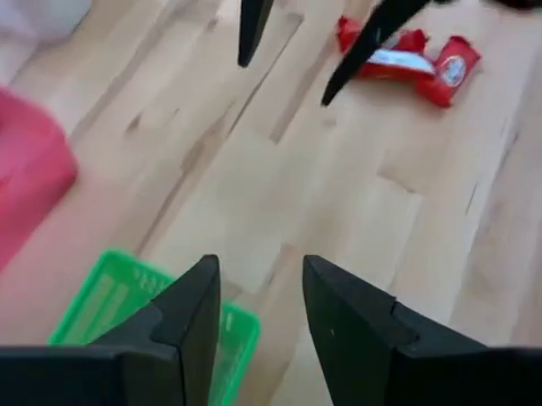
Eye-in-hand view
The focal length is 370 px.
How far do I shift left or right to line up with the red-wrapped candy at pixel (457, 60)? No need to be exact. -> Estimate: 20 cm to the right.
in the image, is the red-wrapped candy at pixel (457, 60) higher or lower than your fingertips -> In the image, the red-wrapped candy at pixel (457, 60) appears higher than the fingertips.
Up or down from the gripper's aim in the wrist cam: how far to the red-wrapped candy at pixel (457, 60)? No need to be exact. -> 7 cm up in the tool frame.
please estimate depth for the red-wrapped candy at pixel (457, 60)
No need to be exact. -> Maybe 34 cm.
